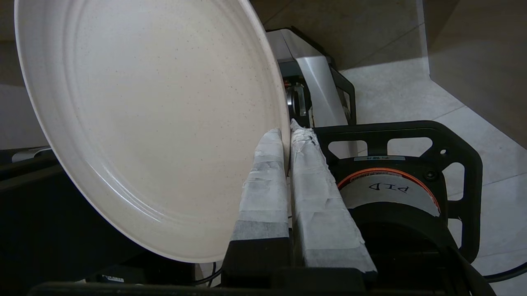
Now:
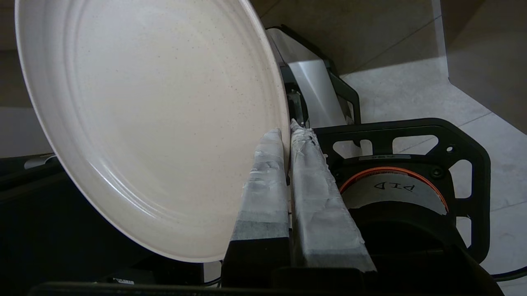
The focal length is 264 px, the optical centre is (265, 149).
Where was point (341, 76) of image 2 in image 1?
[340, 71]
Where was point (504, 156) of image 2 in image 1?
[475, 143]
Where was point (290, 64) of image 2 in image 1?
[298, 59]
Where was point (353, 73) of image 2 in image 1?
[349, 69]
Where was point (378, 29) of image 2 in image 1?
[372, 32]
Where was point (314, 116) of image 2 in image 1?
[316, 104]
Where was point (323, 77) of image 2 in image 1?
[325, 71]
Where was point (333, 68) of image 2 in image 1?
[333, 64]
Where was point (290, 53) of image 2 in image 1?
[297, 50]
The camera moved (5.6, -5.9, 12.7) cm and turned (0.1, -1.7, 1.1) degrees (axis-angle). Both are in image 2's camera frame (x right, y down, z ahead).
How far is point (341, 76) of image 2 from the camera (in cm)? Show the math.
Match in image 1: (340, 71)
Lens distortion: small
Corrected for the turn = (340, 71) rotated by (-0.1, 1.7, -1.1) degrees = (347, 69)
Disparity in y = 69 − 76 = -7 px, too small to triangulate
Depth ≈ 92.0 cm
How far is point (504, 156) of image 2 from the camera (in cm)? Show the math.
Match in image 1: (475, 143)
Lens distortion: small
Corrected for the turn = (475, 143) rotated by (-0.1, 1.7, -1.1) degrees = (488, 139)
Disparity in y = 139 − 156 = -17 px
Pixels from centre = 139 − 149 = -10 px
Depth = (focal length × move down − pixels from centre × move ahead) ÷ disparity = (264 × (-5.9) − (-10) × 12.7) ÷ (-17) = (-1557.6 − (-127)) ÷ (-17) = -1430.6 ÷ (-17) = 84.2 cm
